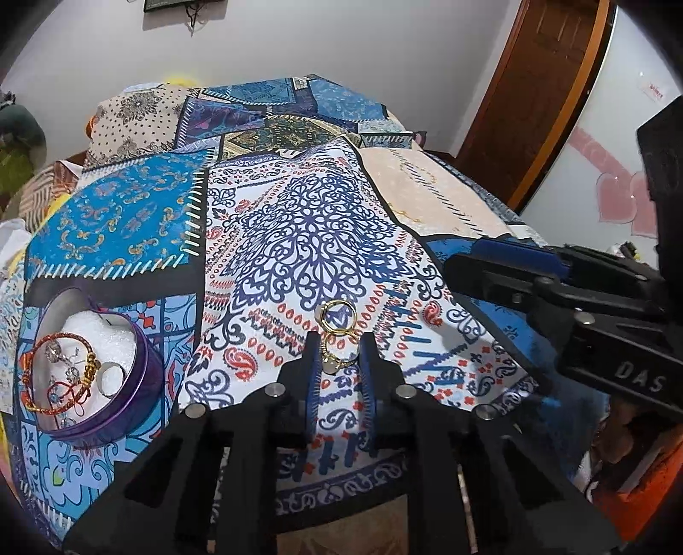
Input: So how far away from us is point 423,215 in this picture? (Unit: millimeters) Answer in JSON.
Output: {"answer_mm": 236}
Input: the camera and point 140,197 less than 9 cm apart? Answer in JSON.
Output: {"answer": false}
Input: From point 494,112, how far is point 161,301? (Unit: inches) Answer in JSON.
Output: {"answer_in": 86.4}
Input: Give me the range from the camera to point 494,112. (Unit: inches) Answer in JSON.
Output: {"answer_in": 56.7}
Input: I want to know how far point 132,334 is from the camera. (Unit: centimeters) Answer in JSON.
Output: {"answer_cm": 10.4}
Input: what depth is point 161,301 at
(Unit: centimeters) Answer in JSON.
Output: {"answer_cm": 15.3}
